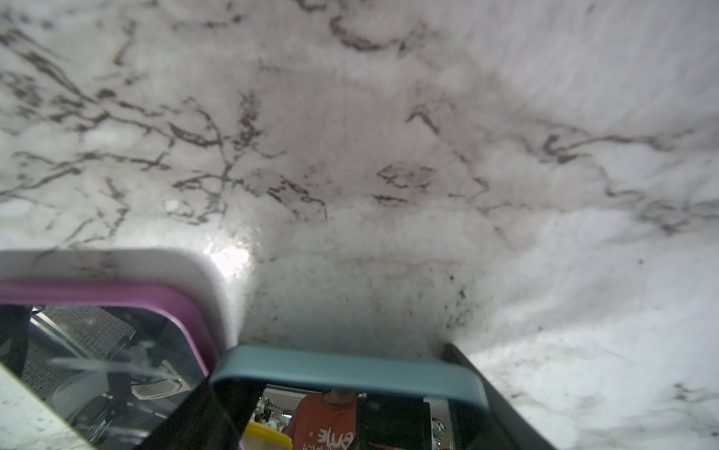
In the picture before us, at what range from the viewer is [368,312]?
7.7 centimetres

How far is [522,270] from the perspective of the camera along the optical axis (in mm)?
70

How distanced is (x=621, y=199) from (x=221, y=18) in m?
0.094

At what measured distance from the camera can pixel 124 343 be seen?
7.4 cm

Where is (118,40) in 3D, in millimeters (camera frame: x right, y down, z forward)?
(-43, -31, 46)

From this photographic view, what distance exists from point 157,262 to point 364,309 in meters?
0.059

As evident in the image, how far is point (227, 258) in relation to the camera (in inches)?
2.68

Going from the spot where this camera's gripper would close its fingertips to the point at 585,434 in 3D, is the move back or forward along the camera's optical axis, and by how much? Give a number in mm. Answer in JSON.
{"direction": "forward", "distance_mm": 19}

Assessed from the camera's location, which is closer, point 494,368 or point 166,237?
point 166,237

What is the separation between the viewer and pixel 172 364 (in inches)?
3.04

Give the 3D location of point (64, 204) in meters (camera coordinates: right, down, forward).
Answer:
(-0.069, -0.003, 0.060)

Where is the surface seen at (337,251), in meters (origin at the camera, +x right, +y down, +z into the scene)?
(-0.004, 0.008, 0.067)

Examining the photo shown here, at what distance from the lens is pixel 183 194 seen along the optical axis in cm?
6.0

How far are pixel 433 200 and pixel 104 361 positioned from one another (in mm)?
106

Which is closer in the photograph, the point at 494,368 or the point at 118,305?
the point at 118,305

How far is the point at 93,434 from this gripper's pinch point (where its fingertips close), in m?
0.102

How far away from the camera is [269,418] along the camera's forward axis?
8.5cm

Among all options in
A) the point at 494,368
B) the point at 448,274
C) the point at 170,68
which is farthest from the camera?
the point at 494,368

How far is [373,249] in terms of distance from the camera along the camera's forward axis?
0.219 feet

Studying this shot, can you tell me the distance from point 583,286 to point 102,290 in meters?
0.133

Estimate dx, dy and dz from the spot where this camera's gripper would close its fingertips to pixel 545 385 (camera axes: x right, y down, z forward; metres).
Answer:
(0.074, 0.009, 0.001)

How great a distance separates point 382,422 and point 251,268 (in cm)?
5.8

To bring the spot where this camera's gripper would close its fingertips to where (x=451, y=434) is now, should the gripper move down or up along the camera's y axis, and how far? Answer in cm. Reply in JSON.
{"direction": "down", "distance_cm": 1.8}

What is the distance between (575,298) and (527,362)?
29 millimetres

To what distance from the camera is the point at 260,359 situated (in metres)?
0.061

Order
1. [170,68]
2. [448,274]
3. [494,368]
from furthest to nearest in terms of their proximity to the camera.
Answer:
[494,368] > [448,274] > [170,68]
